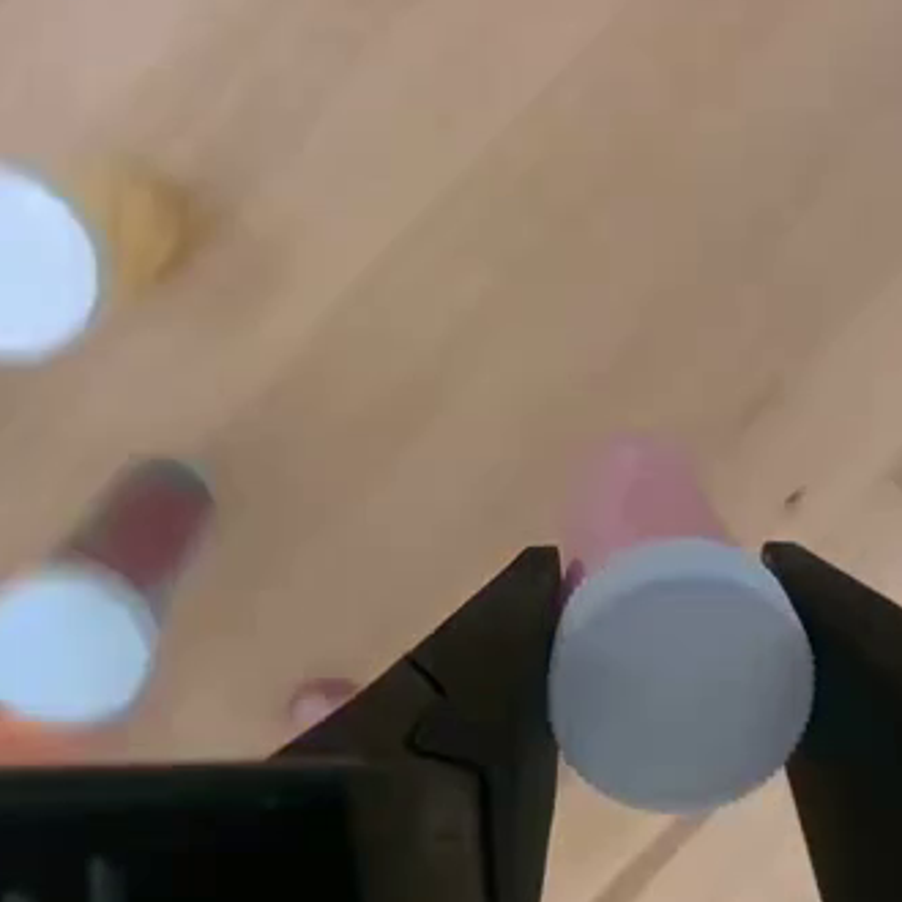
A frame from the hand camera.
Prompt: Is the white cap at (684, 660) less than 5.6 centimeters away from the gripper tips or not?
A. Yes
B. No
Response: A. Yes

